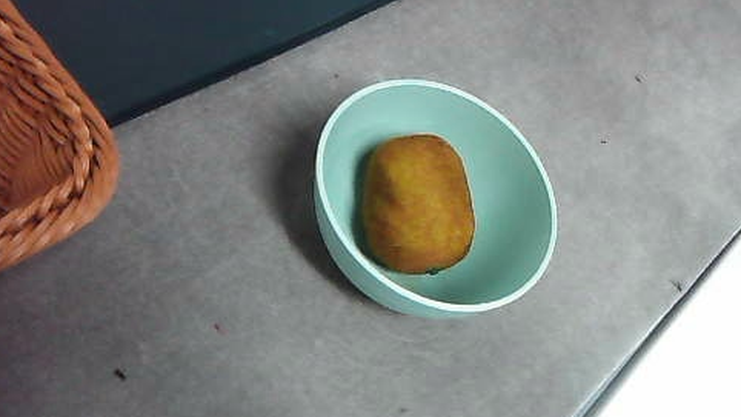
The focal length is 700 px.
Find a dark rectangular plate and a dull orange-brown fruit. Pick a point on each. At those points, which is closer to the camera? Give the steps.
Dark rectangular plate: pixel (189, 5), depth ≈ 35.7 cm
Dull orange-brown fruit: pixel (415, 202), depth ≈ 32.4 cm
Depths: 32.4 < 35.7
Closer to the camera: dull orange-brown fruit
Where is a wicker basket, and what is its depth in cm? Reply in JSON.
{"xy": [13, 136], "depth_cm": 26.8}
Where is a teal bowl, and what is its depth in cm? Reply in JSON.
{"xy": [525, 205], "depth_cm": 36.0}
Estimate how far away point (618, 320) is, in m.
0.410
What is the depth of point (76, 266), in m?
0.292
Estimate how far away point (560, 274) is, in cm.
40.5
